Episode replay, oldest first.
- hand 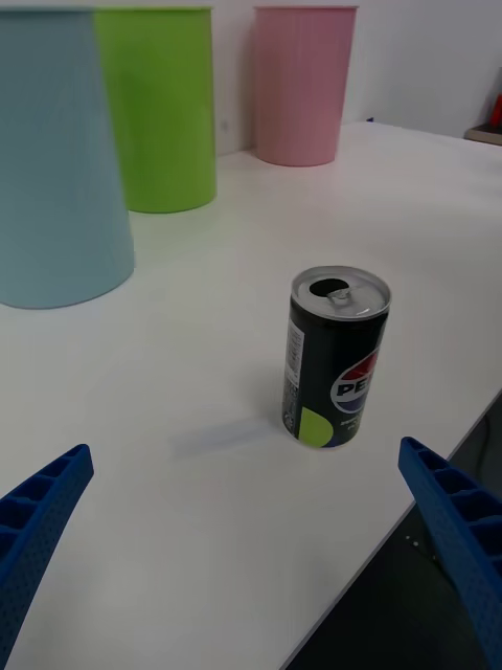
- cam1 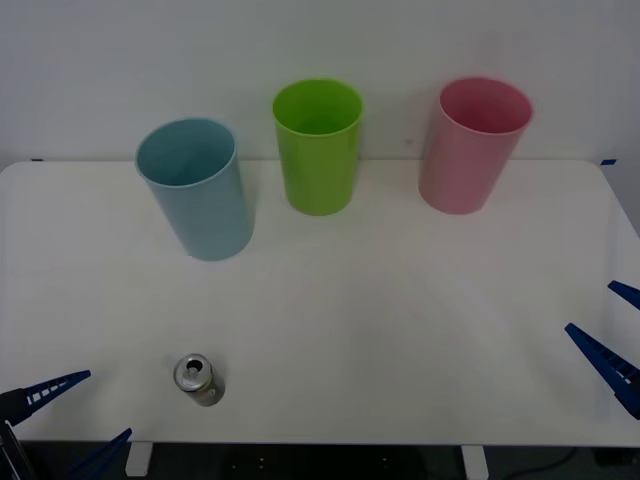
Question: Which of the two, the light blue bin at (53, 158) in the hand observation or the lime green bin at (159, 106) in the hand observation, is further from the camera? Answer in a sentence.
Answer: Ranking the light blue bin at (53, 158) in the hand observation and the lime green bin at (159, 106) in the hand observation by depth, the farther comes out as the lime green bin.

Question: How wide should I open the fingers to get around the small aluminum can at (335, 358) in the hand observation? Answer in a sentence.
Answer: The small aluminum can at (335, 358) in the hand observation is approximately 0.050 m in width.

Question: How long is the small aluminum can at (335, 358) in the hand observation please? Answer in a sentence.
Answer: A ruler laid along the small aluminum can at (335, 358) in the hand observation would read about 0.114 m.

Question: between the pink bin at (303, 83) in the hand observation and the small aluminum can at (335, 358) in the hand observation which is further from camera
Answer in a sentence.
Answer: Ranking the pink bin at (303, 83) in the hand observation and the small aluminum can at (335, 358) in the hand observation by depth, the farther comes out as the pink bin.

